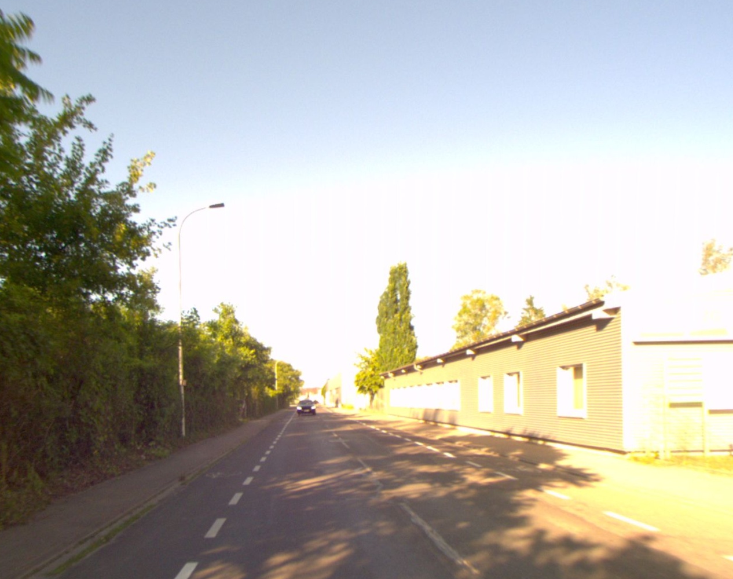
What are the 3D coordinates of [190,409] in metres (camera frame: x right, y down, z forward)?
(-6.89, 4.56, 19.42)

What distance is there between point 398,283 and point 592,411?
38837 mm

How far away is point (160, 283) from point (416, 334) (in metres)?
38.3

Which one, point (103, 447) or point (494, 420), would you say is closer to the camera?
point (103, 447)

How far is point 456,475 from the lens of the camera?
445 inches

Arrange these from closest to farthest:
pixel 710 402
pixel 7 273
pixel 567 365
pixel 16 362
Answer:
pixel 16 362
pixel 7 273
pixel 710 402
pixel 567 365

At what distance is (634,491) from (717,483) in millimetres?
1862

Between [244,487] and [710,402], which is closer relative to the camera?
[244,487]

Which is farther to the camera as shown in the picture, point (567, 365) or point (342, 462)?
point (567, 365)

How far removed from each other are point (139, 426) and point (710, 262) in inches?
2804

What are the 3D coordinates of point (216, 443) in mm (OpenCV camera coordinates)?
(-6015, 6042, 19729)

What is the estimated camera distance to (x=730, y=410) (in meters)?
12.6

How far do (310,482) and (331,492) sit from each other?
117cm

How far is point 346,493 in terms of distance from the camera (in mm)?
9015

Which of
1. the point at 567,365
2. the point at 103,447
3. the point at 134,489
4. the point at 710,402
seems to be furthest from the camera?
the point at 567,365

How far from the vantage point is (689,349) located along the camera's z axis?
13154mm

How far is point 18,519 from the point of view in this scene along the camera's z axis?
637cm

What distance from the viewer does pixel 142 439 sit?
14.1 meters

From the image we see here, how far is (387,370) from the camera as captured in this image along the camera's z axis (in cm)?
5080

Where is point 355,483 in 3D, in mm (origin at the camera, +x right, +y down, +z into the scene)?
(-230, 3896, 10203)

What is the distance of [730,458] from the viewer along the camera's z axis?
42.3 ft

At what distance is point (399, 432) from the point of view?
26777mm

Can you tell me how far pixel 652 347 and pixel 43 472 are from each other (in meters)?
13.1
